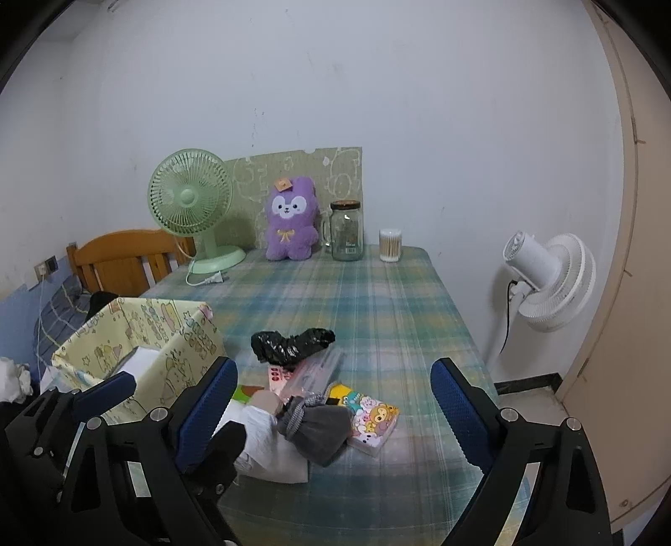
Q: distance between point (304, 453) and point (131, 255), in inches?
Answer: 40.3 in.
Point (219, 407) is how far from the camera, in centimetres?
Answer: 8.7 cm.
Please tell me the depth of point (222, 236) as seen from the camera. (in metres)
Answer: 0.758 m.
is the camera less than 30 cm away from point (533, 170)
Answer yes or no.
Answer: No.
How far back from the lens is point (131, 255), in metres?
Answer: 0.791 m.
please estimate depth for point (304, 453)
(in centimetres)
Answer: 18.5 cm.
